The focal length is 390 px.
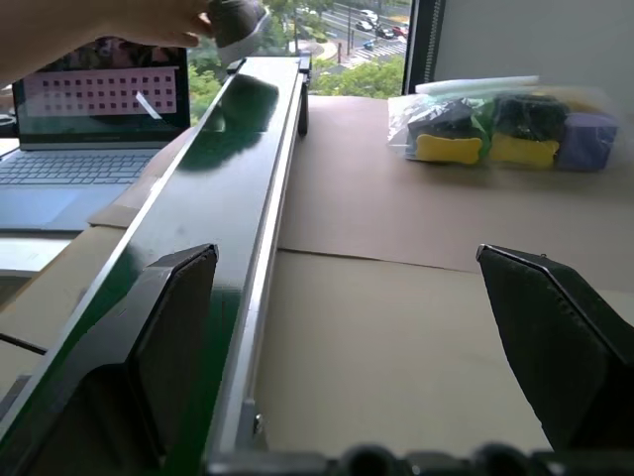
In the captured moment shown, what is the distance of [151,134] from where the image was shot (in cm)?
59.5

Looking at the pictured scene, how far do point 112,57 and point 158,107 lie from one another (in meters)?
0.104

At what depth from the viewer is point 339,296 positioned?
26.7 cm

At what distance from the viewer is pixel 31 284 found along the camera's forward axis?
0.269 metres

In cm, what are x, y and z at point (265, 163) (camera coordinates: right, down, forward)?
(-3.6, -5.5, 28.1)

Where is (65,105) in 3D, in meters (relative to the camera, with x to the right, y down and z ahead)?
(-0.385, -0.207, 0.593)

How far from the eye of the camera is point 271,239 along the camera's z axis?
216 millimetres

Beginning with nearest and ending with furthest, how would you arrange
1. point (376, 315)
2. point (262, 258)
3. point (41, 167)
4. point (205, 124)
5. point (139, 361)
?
point (139, 361) < point (262, 258) < point (376, 315) < point (205, 124) < point (41, 167)

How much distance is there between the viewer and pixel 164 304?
0.070 metres

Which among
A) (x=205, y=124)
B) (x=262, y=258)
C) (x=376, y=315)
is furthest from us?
(x=205, y=124)

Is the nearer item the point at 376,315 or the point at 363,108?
the point at 376,315

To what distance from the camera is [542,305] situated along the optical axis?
0.252 feet

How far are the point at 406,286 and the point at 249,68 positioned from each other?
1.164 ft

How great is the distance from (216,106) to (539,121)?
319 millimetres

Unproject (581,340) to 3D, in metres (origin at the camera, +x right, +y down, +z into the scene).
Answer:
(0.046, 0.017, 0.066)

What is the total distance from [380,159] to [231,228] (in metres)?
0.250

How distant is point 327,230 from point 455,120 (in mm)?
184

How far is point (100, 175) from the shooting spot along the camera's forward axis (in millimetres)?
521

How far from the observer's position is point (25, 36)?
0.274m

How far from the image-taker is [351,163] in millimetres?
419

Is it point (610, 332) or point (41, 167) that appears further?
point (41, 167)

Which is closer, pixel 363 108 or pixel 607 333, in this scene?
pixel 607 333

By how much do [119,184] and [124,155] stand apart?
0.296ft
